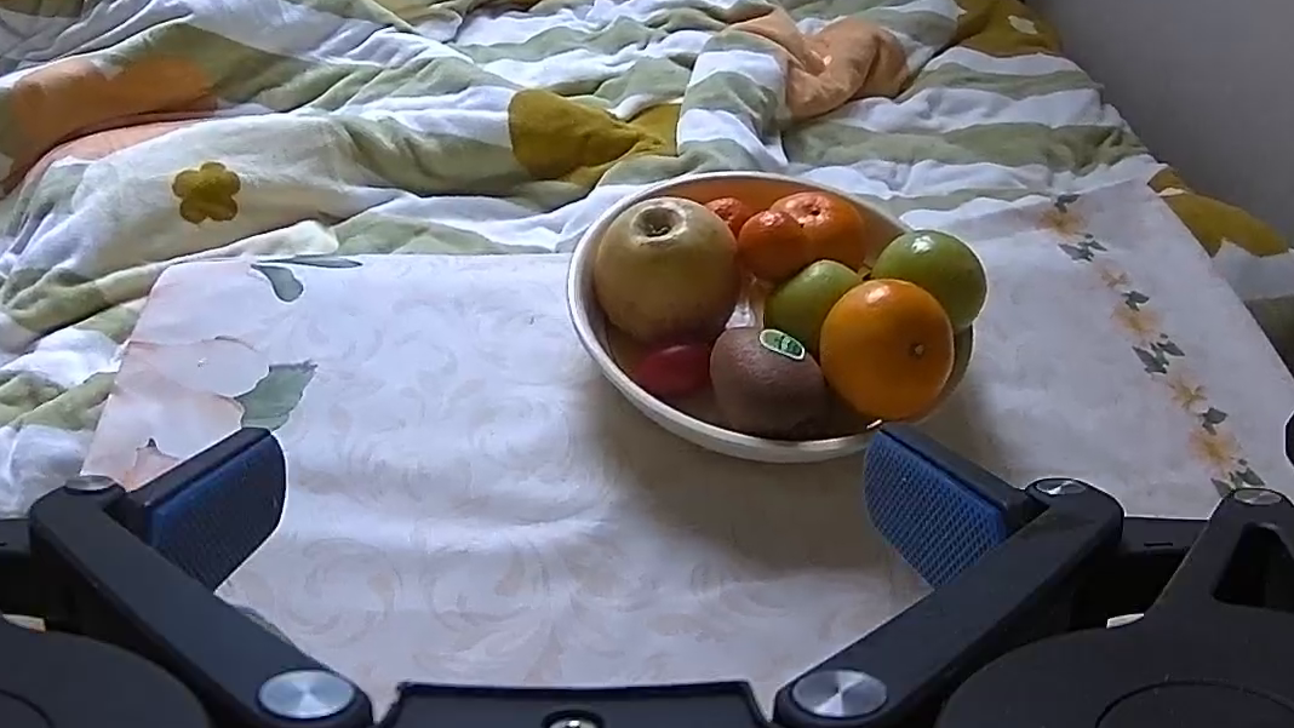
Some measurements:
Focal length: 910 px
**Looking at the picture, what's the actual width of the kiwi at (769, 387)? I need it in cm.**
4.7 centimeters.

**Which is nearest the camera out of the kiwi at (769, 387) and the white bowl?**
The kiwi.

